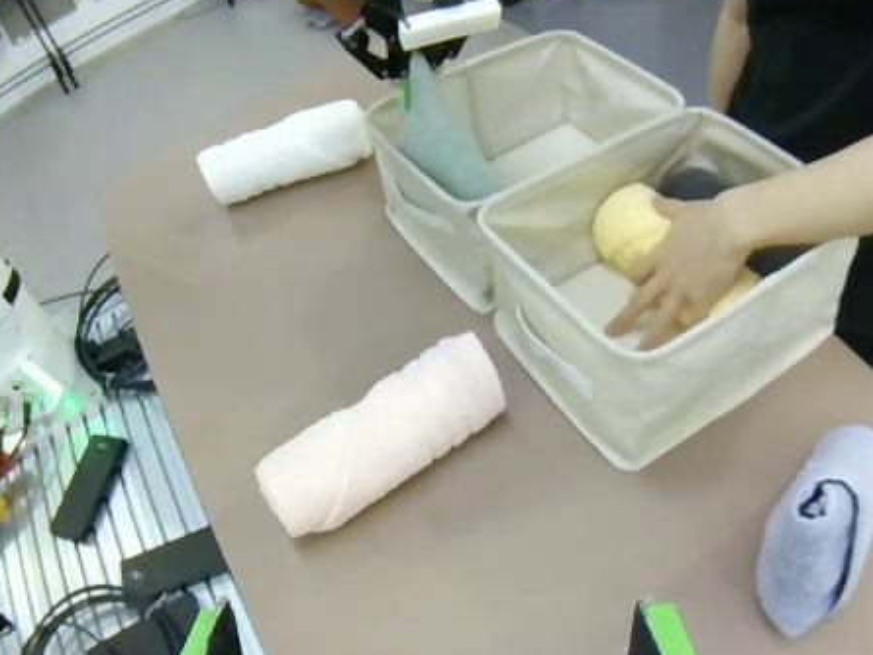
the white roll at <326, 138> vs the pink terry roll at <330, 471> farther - the white roll
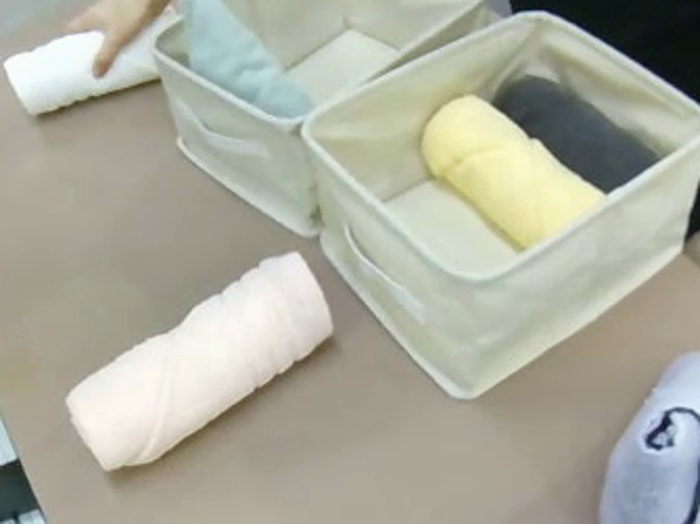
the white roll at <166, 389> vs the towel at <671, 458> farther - the white roll
